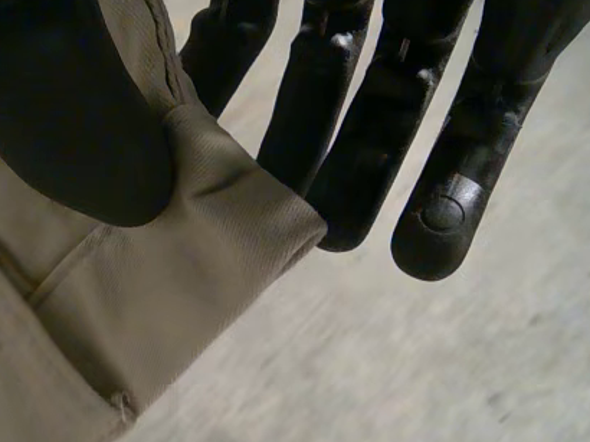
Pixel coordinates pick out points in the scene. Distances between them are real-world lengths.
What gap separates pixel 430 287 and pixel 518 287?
12.6cm

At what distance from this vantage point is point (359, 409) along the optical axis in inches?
24.24

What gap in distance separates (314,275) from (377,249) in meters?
0.095

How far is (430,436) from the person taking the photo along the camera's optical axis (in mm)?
626

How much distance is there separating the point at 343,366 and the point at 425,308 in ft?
0.440

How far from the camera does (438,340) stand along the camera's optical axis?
26.88 inches

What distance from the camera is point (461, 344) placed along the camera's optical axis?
689mm

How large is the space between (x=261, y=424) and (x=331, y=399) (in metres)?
0.084

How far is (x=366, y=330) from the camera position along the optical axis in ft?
2.167

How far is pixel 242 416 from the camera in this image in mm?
576

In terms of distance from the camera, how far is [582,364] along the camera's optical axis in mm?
726

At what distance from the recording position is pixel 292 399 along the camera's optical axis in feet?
1.965

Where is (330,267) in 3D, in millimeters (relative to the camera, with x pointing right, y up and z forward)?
(42, -56, 685)

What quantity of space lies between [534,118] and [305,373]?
21.80 inches

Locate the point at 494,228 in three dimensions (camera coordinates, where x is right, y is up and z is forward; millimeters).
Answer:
(267, -11, 783)

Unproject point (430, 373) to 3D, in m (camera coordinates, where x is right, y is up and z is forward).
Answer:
(0.158, -0.178, 0.660)

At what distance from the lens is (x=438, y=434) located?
63.0 centimetres

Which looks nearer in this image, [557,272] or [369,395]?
[369,395]

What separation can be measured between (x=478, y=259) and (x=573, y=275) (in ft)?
0.470
